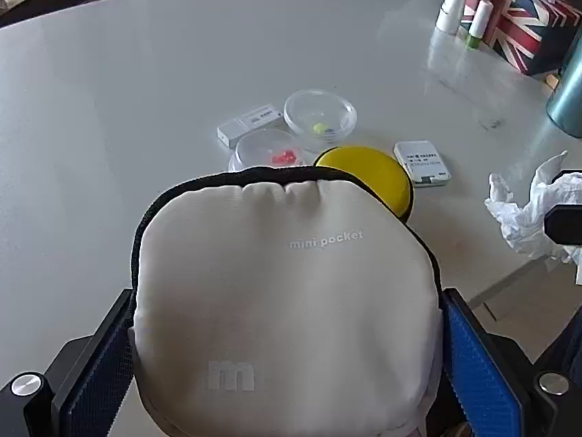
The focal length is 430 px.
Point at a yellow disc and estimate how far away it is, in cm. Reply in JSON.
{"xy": [368, 164], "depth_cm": 30.6}
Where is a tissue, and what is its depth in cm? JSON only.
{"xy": [521, 222], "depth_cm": 15.5}
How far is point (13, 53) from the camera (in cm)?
41.2
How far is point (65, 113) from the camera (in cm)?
35.1
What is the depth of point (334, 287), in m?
0.105
